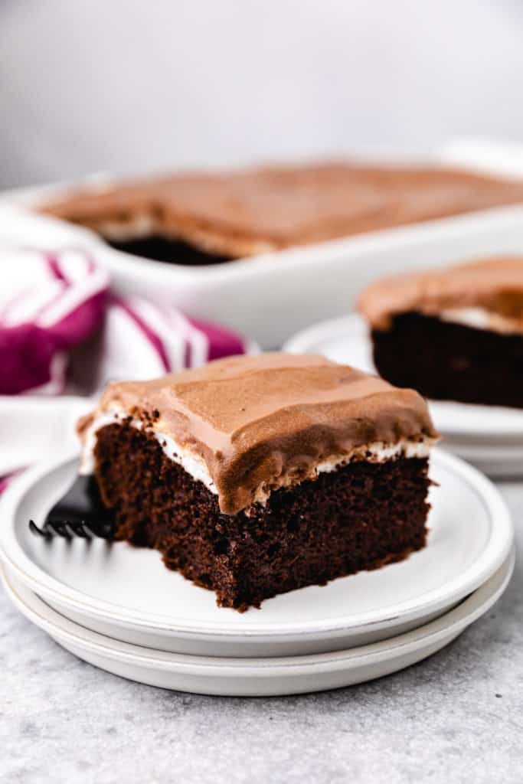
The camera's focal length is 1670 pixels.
> Could you tell me whether the slice of chocolate cake @ [264, 472] would fit into a gap 1.3 in wide?
No
